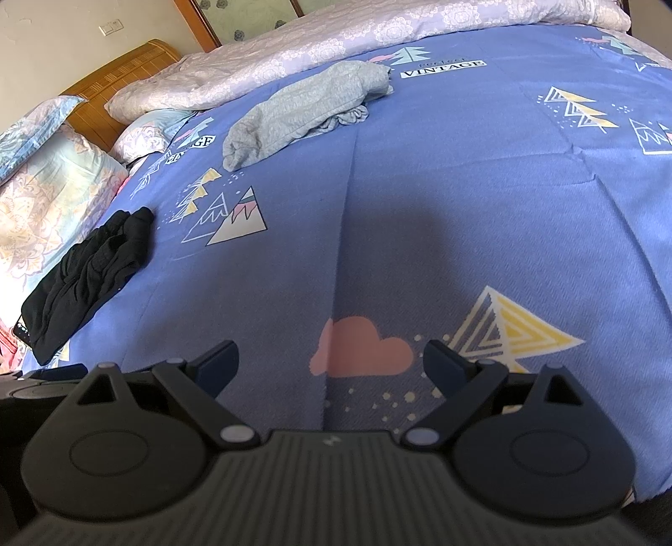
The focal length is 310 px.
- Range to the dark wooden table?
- Dark wooden table not found
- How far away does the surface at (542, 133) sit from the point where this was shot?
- ~25.3 cm
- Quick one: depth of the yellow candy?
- No yellow candy in this image
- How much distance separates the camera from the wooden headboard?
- ~98.3 cm
